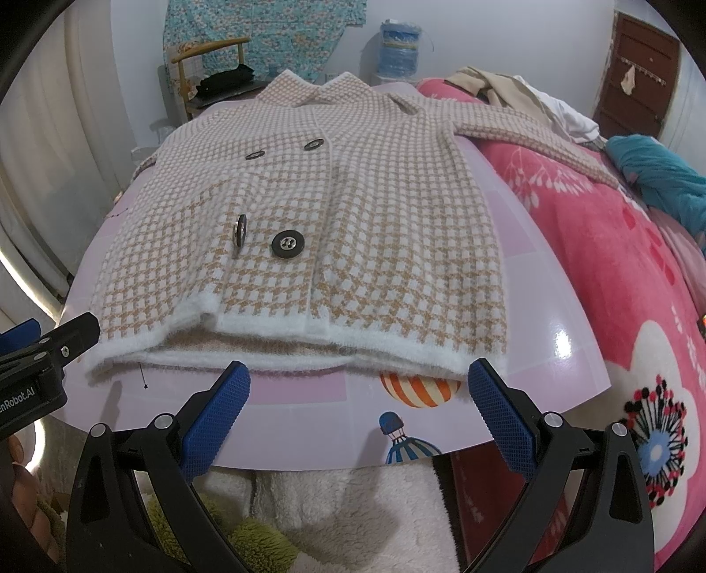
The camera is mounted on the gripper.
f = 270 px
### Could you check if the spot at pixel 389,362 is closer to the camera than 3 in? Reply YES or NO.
NO.

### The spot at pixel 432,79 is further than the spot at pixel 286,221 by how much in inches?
13.9 in.

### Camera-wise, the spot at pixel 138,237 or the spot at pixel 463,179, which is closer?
The spot at pixel 138,237.

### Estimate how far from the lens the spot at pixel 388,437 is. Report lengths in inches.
5.9 in.

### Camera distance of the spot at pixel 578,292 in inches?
8.4 in.

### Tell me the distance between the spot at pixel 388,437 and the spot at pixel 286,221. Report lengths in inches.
7.3 in.

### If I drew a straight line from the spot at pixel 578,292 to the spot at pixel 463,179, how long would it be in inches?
6.9 in.

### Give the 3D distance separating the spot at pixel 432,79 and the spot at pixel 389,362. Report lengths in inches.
30.8 in.

